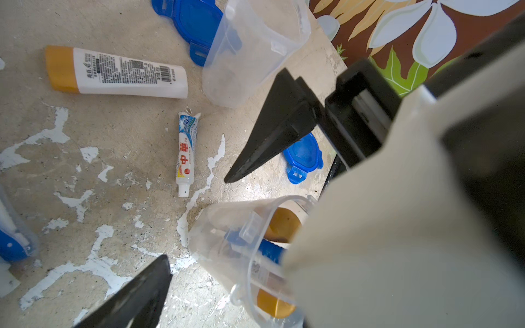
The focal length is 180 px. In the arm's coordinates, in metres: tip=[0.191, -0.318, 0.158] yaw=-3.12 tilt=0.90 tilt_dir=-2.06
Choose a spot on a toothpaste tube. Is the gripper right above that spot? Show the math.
Toothpaste tube: at (188, 121)
Where the gripper would land: (200, 243)
Gap right in the picture ≈ -0.024 m
Gap up in the picture ≈ 0.131 m
Picture right, in the arm's axes = (cos(yaw), sin(yaw)) = (cos(-3.12), sin(-3.12)) = (-1.000, -0.022)
Picture up, in the arm's axes = (-sin(yaw), cos(yaw)) = (0.022, -1.000)
Move = gap right · picture right + gap up · picture up = -0.024 · (-1.000, -0.022) + 0.131 · (0.022, -1.000) = (0.027, -0.130) m
Target = tip + move = (0.191, -0.318) + (0.027, -0.130) = (0.218, -0.448) m
Distance to move = √(0.027² + (-0.130)²) = 0.133 m
Lined up (within 0.02 m)? 0.133 ≥ 0.02, so no
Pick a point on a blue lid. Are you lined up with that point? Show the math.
Blue lid: at (303, 155)
Where the gripper would land: (200, 243)
Gap right in the picture ≈ 0.175 m
Gap up in the picture ≈ 0.126 m
Picture right, in the arm's axes = (cos(yaw), sin(yaw)) = (cos(-3.12), sin(-3.12)) = (-1.000, -0.022)
Picture up, in the arm's axes = (-sin(yaw), cos(yaw)) = (0.022, -1.000)
Move = gap right · picture right + gap up · picture up = 0.175 · (-1.000, -0.022) + 0.126 · (0.022, -1.000) = (-0.172, -0.130) m
Target = tip + move = (0.191, -0.318) + (-0.172, -0.130) = (0.019, -0.448) m
Distance to move = √((-0.172)² + (-0.130)²) = 0.216 m
Lined up (within 0.02 m)? 0.216 ≥ 0.02, so no
